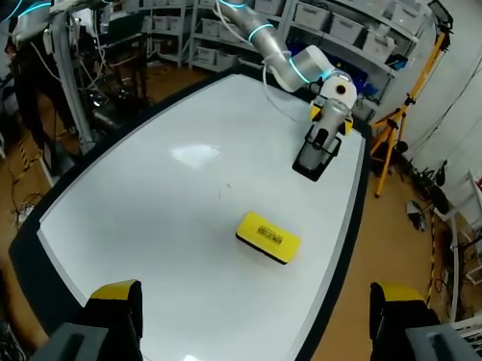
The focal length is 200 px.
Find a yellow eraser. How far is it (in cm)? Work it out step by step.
Location: (256, 231)
Edge pixels: (241, 223), (295, 253)
Size in pixels = sqrt((295 - 241)**2 + (253 - 223)**2) = 62 px
Real size ~ 10.9 cm
Depth = focal length * real size / size in pixels = 200 * 10.9 / 62 = 35.2 cm
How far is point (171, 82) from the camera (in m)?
2.010
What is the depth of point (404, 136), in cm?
190.2
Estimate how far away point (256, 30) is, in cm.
43.1
